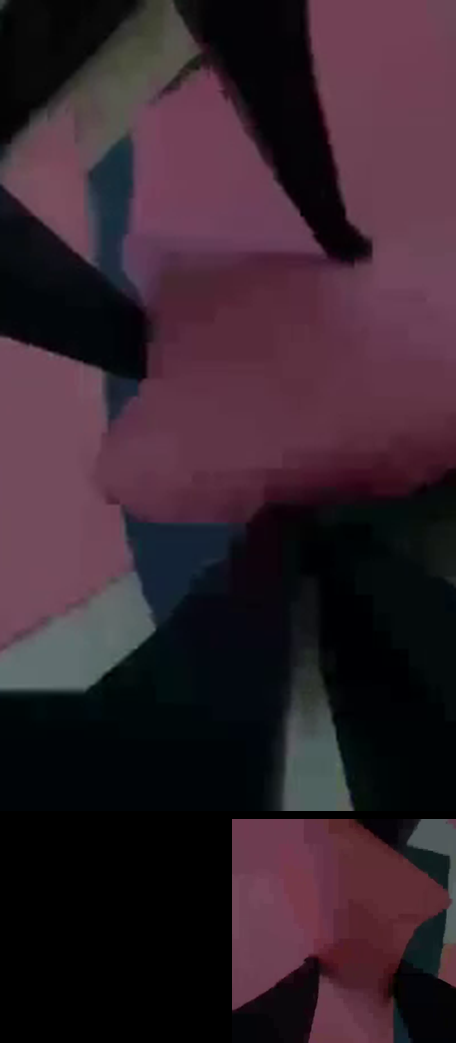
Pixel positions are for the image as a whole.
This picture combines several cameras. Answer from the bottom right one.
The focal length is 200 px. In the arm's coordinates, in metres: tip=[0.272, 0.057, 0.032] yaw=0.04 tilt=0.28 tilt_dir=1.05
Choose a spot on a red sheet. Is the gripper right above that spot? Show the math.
Red sheet: at (358, 965)
Going straight down, the gripper lands at: (353, 968)
Error right in the picture ≈ 0.002 m
Error up in the picture ≈ 0.001 m
Picture right, in the arm's axes = (cos(yaw), sin(yaw)) = (cos(0.04), sin(0.04)) = (0.999, 0.040)
Picture up, in the arm's axes = (-sin(yaw), cos(yaw)) = (-0.040, 0.999)
Move = error right * picture right + error up * picture up = 0.002 * (0.999, 0.040) + 0.001 * (-0.040, 0.999) = (0.002, 0.001) m
Target = tip + move = (0.272, 0.057) + (0.002, 0.001) = (0.274, 0.058) m
Distance to move = sqrt(0.002^2 + 0.001^2) = 0.002 m
Lined up (within 0.02 m)? 0.002 < 0.02, so yes
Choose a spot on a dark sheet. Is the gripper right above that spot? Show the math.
Dark sheet: at (427, 946)
Going straight down, the gripper lands at: (353, 968)
Error right in the picture ≈ 0.044 m
Error up in the picture ≈ 0.010 m
Picture right, in the arm's axes = (cos(yaw), sin(yaw)) = (cos(0.04), sin(0.04)) = (0.999, 0.040)
Picture up, in the arm's axes = (-sin(yaw), cos(yaw)) = (-0.040, 0.999)
Move = error right * picture right + error up * picture up = 0.044 * (0.999, 0.040) + 0.010 * (-0.040, 0.999) = (0.044, 0.012) m
Target = tip + move = (0.272, 0.057) + (0.044, 0.012) = (0.316, 0.069) m
Distance to move = sqrt(0.044^2 + 0.012^2) = 0.046 m
Lined up (within 0.02 m)? 0.046 >= 0.02, so no
